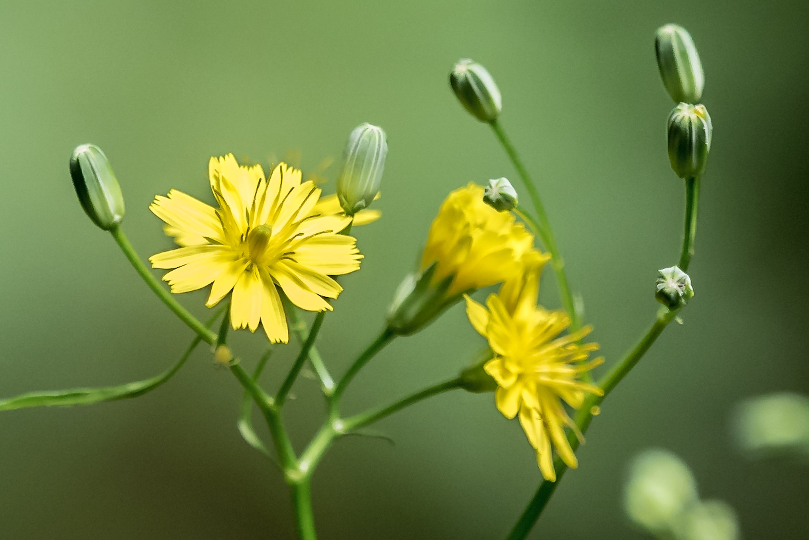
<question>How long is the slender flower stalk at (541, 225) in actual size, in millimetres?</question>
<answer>Around 19 mm</answer>
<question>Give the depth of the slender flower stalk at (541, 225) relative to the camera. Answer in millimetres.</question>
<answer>Around 83 mm</answer>
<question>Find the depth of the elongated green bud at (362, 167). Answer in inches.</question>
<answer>Around 2.9 in</answer>
